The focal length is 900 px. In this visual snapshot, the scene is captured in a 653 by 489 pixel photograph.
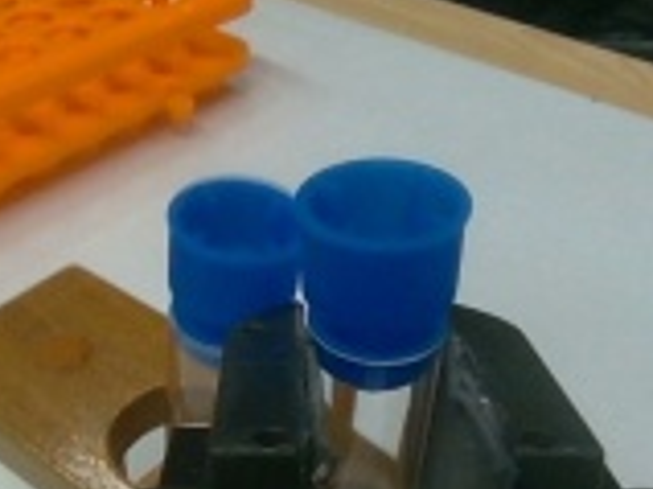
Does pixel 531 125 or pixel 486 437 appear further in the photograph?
pixel 531 125

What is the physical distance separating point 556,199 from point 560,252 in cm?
3.3

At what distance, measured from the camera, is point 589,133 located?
0.379m

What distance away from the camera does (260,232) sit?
8.6 cm

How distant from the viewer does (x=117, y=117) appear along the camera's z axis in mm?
340

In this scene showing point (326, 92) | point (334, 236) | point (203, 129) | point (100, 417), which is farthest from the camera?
point (326, 92)

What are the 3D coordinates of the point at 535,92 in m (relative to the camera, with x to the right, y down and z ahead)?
(0.091, -0.066, 0.406)

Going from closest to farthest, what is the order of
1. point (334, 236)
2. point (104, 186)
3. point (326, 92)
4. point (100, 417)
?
point (334, 236) < point (100, 417) < point (104, 186) < point (326, 92)

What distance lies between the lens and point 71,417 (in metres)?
0.129

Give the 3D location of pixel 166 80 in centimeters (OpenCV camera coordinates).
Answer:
(-6.4, -6.5, 36.1)

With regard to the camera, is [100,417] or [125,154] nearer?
[100,417]

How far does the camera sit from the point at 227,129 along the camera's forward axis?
0.373 meters

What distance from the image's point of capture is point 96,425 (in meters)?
0.128

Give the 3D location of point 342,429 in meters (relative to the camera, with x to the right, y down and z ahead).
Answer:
(0.001, 0.017, 0.081)

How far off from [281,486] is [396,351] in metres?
0.015

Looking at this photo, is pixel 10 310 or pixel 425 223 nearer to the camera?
pixel 425 223

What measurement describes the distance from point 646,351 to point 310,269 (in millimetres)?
222

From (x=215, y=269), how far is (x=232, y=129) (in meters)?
0.298

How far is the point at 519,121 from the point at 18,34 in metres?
0.203

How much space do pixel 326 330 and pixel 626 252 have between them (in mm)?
256

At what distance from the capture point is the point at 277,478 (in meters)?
0.071

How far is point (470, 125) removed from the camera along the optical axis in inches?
15.05

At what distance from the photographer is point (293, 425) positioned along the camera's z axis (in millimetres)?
73
